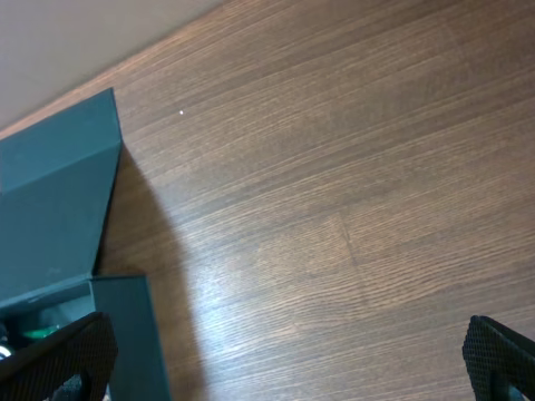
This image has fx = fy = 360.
From the jaws, how far left or right is the lid?
1) 275 mm right
2) 275 mm left
2
Would the gripper still be short of the lid after advancing 600 mm in the direction it points?
1) No
2) Yes
1
